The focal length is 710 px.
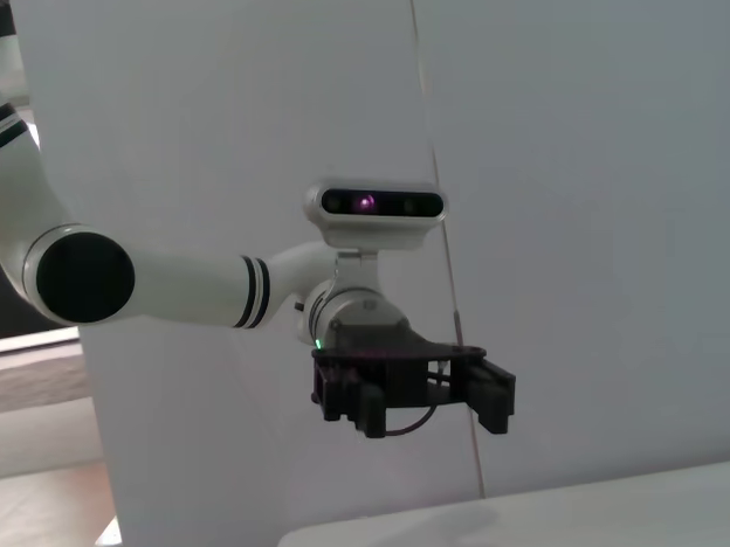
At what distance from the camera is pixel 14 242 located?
17.56 inches

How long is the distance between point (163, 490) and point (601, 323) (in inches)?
19.74

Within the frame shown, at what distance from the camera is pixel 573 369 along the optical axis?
0.765 metres

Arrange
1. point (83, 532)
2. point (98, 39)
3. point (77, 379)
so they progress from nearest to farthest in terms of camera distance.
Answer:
point (98, 39) → point (83, 532) → point (77, 379)

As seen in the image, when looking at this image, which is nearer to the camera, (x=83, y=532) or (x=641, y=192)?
(x=641, y=192)

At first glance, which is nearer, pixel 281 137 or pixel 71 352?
pixel 281 137

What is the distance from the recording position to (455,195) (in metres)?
0.745

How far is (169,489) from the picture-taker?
76.3 centimetres

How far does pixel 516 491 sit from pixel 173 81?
1.857ft

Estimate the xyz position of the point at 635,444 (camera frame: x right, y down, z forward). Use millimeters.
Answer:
(295, 187, 774)

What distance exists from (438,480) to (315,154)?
375 mm

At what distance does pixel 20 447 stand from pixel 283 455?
3.587m

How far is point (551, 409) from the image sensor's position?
0.769 m

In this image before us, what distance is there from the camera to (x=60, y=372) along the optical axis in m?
4.367

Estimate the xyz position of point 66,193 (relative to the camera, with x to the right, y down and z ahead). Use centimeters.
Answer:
(-30.5, -8.2, 73.4)

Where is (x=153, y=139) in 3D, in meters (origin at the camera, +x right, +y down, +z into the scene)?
(-0.216, -0.137, 0.732)

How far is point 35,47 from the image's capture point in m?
0.720

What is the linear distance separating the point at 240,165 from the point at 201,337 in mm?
184

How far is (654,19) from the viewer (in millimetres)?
722

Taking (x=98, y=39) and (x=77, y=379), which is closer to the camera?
(x=98, y=39)

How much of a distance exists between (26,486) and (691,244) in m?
3.444

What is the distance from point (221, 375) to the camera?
2.465ft

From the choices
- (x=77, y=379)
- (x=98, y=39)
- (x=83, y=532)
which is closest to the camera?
(x=98, y=39)
